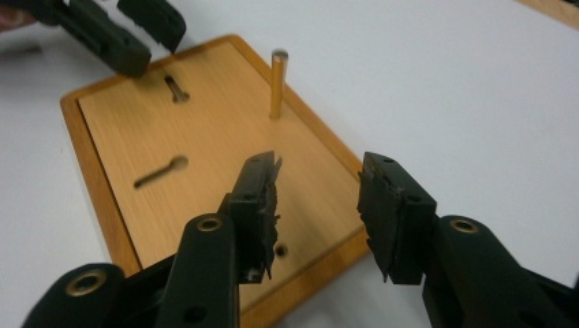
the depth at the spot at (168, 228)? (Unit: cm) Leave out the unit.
13.2
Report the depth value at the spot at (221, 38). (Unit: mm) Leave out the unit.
208
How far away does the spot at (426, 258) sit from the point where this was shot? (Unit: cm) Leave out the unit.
7.3
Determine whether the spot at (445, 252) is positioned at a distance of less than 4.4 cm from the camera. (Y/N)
N
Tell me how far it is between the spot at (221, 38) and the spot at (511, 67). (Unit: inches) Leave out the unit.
8.7
